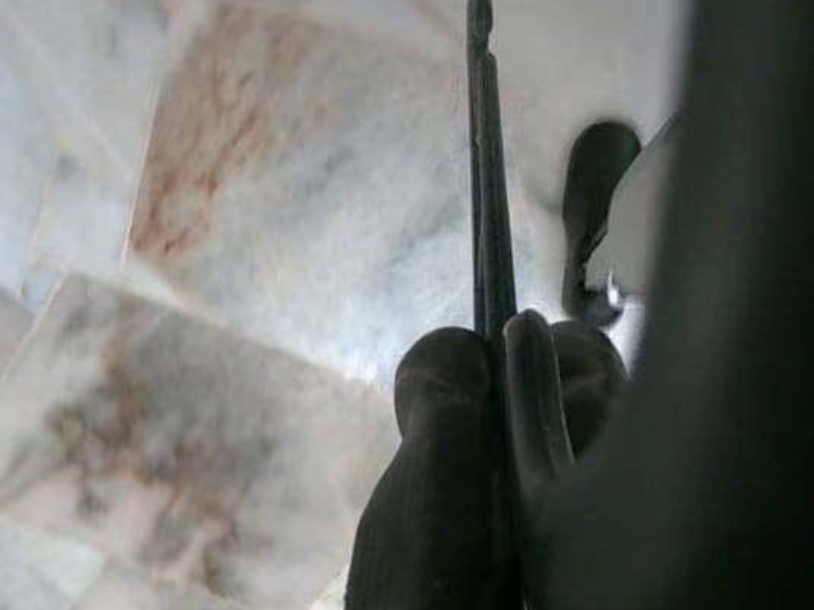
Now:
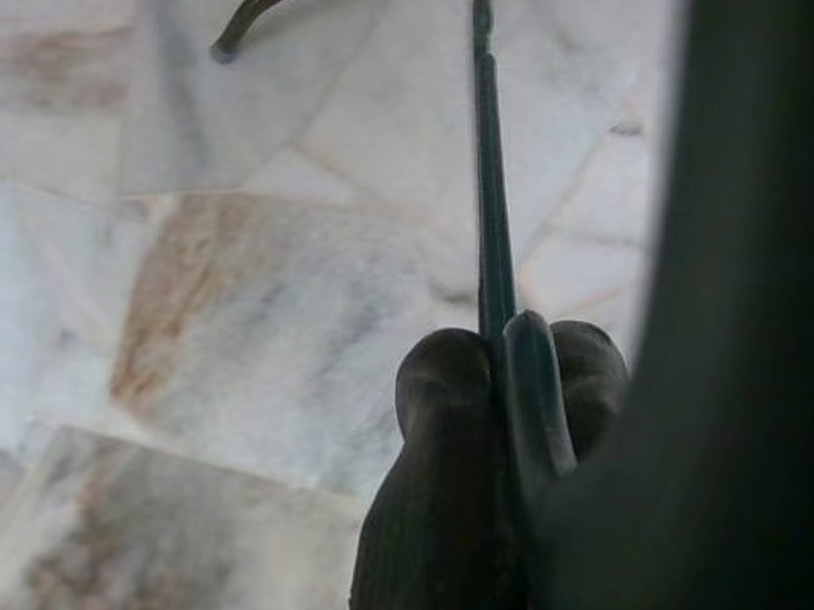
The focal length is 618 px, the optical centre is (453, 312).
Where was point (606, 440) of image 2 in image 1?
on the gripper
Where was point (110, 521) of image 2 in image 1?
[140, 381]
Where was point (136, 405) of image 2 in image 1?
[164, 264]
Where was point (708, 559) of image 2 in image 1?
on the gripper
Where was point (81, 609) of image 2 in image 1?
[113, 458]
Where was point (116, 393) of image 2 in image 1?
[139, 246]
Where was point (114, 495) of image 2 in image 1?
[143, 356]
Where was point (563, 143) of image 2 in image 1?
hidden
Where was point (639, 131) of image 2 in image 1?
hidden
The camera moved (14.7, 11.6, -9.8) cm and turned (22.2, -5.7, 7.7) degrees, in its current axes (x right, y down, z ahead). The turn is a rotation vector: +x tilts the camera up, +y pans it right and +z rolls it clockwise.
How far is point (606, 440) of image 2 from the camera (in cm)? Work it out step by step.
Same point in image 1: it moves with the camera, so can't triangulate
Depth by eye ~ 8.4 cm
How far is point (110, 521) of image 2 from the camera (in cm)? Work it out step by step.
Same point in image 1: (140, 381)
Lens distortion: small
Without the rotation = (140, 381) rotated by (-22.2, 5.7, -7.7) degrees = (206, 682)
Shift in y = 682 - 521 = 161 px
Pixels from centre = 682 - 312 = 370 px
Depth = (focal length * move down - pixels from centre * move ahead) / shift = (618 * 11.6 - 370 * (-9.8)) / 161 = (7168.8 - (-3626)) / 161 = 10794.8 / 161 = 67.0 cm
